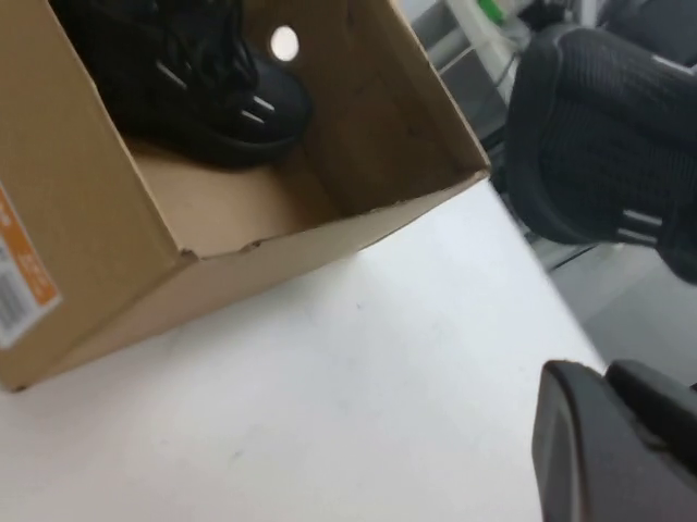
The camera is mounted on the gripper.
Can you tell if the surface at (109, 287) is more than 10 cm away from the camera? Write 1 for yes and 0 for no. 1
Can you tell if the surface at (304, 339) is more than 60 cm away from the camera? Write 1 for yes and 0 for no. 0
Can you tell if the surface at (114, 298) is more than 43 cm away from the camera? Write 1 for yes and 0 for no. 0
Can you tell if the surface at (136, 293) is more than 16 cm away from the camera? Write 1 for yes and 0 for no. 1
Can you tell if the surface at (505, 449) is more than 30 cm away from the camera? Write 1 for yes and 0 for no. 1
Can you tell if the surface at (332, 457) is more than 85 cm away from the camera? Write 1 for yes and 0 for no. 0
